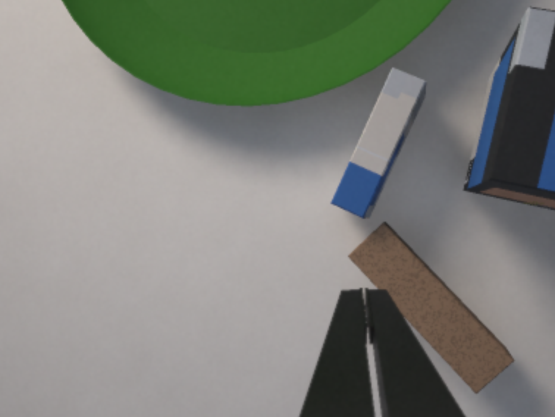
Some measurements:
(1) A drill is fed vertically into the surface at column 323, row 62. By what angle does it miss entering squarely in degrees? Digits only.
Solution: 30
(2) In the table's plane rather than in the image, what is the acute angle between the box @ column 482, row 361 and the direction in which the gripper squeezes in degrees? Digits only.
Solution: 47
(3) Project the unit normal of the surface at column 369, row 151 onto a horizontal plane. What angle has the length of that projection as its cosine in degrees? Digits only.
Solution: 90
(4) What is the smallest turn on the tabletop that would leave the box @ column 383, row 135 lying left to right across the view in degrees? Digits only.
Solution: 65
